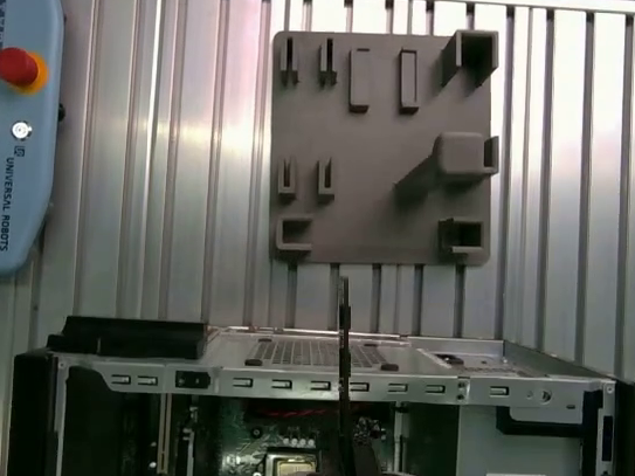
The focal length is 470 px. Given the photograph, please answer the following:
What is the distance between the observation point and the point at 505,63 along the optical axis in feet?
1.492

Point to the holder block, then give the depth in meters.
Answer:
(386, 145), 0.437 meters

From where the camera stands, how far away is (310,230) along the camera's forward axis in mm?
423

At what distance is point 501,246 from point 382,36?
228mm

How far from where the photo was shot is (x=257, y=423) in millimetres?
408

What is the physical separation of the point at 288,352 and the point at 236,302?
122 mm

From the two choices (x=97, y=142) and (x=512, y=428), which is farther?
(x=97, y=142)

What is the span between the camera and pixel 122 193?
431mm

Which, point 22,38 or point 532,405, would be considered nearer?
point 532,405

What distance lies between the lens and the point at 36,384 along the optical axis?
254mm

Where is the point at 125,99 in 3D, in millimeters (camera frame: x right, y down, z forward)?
(-180, -129, 437)

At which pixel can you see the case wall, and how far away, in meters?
[291,352], 0.322 meters

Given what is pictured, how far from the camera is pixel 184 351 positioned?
0.908 feet

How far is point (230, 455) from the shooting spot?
1.331 feet

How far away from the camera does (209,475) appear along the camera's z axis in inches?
14.85

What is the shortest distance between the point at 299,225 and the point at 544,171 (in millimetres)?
241

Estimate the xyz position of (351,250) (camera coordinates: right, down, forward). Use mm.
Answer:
(31, 12, 431)

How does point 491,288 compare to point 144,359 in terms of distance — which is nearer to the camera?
point 144,359

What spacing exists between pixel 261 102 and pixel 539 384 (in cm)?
33.1

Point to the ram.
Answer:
(344, 344)
